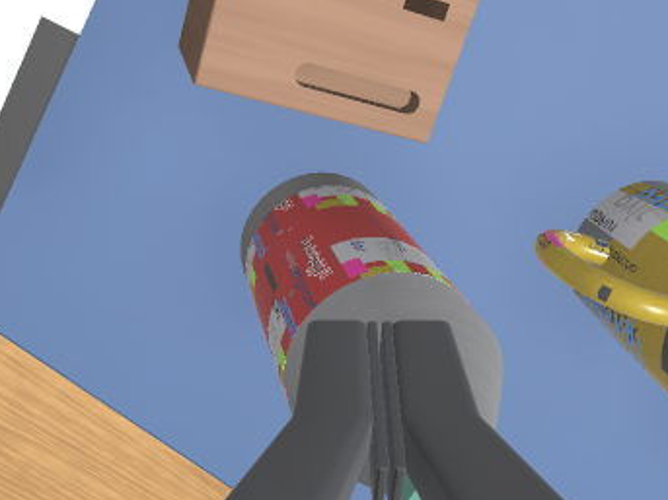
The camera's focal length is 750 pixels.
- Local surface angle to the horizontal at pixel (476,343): 60°
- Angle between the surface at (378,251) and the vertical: 0°
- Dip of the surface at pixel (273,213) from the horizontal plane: 90°
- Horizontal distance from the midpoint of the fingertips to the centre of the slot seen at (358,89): 3.1 centimetres
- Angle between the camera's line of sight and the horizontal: 61°
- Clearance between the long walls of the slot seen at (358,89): 0.7 centimetres
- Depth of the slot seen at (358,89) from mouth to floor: 0.7 centimetres
